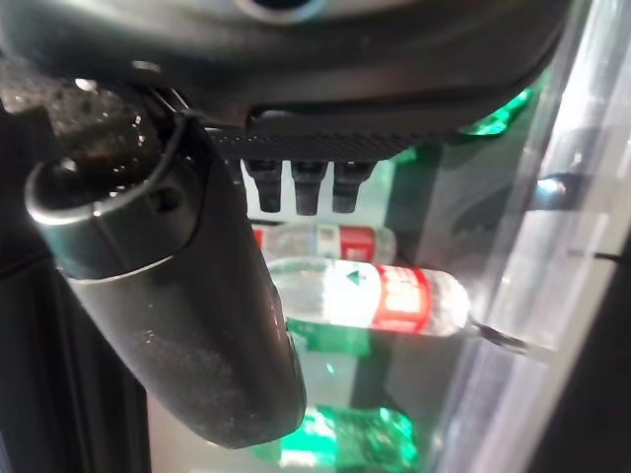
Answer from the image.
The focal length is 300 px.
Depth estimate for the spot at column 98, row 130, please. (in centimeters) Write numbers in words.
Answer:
four centimetres
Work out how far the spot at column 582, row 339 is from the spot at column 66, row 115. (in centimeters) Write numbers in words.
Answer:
forty-one centimetres
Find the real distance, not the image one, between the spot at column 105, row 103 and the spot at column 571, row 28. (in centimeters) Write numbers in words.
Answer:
thirty-nine centimetres
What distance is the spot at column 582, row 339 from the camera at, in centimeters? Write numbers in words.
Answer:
twenty-nine centimetres
